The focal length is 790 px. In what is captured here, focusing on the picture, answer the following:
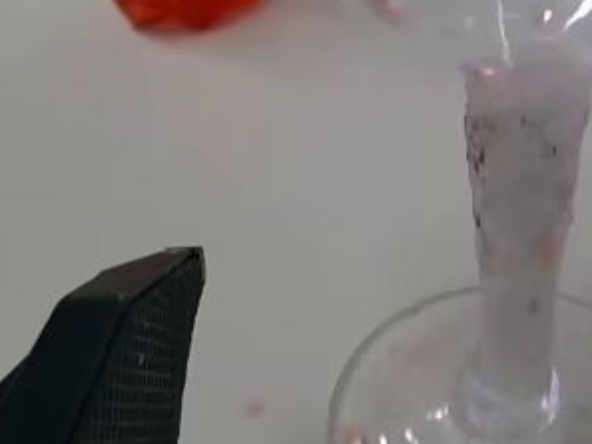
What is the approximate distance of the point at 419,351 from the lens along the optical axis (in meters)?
0.17

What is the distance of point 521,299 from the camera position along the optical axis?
0.11 meters

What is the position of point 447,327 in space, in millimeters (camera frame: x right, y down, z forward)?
(34, 24, 175)

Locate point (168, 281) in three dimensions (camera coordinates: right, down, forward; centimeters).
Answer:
(-1.4, 0.7, 8.9)

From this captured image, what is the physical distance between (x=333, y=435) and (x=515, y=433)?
36 mm

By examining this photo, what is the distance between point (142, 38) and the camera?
1.031 feet

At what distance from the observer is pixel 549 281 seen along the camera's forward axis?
11.3 cm

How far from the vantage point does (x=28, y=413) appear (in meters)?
0.07

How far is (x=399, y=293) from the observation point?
0.609ft

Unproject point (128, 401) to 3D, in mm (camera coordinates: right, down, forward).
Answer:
(-15, 16, 73)

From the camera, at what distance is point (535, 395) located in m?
0.14

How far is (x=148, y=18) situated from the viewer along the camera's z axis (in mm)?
305

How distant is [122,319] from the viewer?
75mm

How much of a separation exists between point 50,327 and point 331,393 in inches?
4.06

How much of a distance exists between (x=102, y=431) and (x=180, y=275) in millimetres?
28
